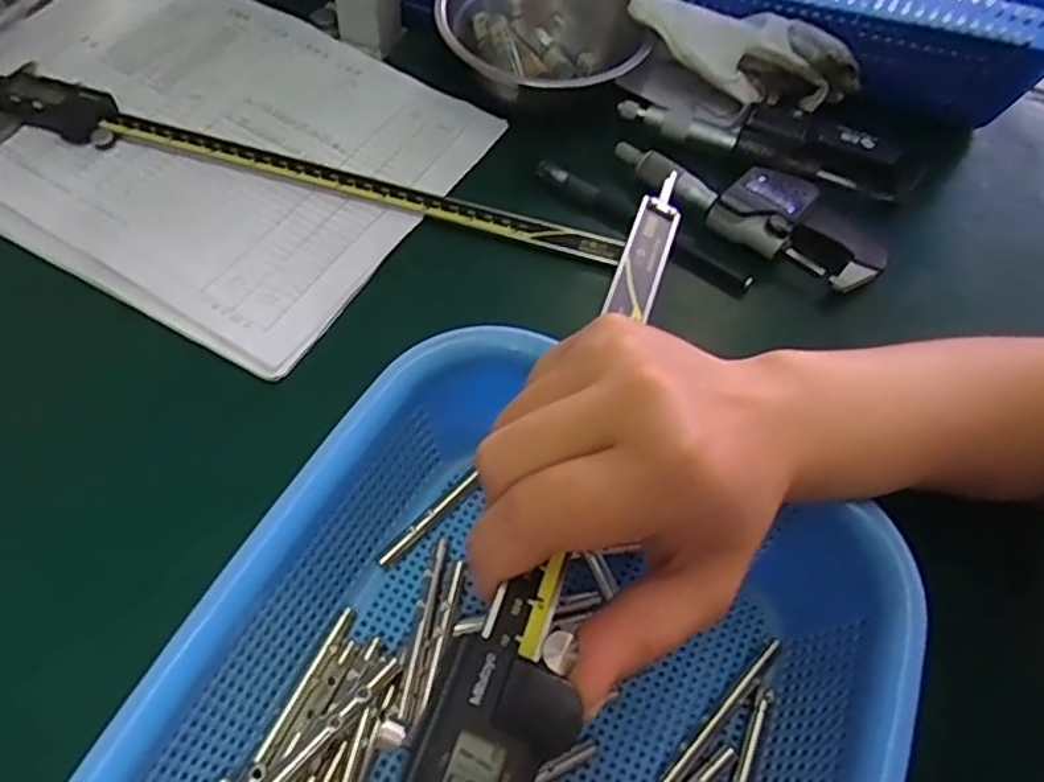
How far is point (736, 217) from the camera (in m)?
0.415
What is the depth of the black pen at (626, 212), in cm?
42.5
